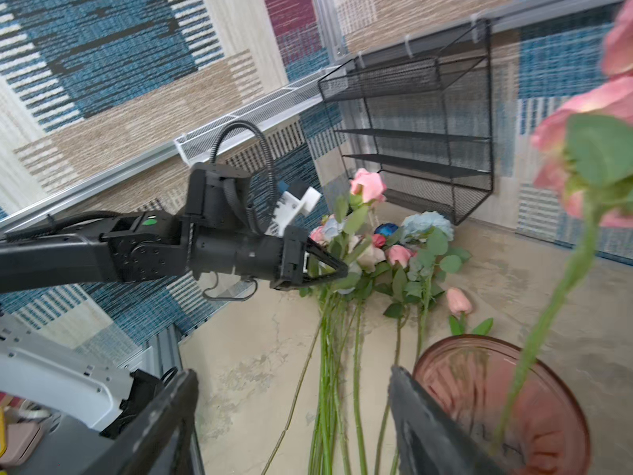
Depth estimate for the point at 427,311, please. Answer in cm. Roughly is fine. 50 centimetres
Depth estimate for the point at 294,26, please. Answer in cm. Roughly is fine. 68 centimetres
Depth estimate for the point at 190,209, please. Answer in cm. Roughly is fine. 29 centimetres
Depth estimate for the point at 278,152, please. Answer in cm. Roughly is fine. 75 centimetres
Depth estimate for the point at 154,293, please. Answer in cm. Roughly is fine. 68 centimetres
Depth estimate for the point at 519,80, please. Answer in cm. Roughly is fine. 49 centimetres
Let me know the depth of the point at 407,417. Answer in cm. Roughly is fine. 9 centimetres
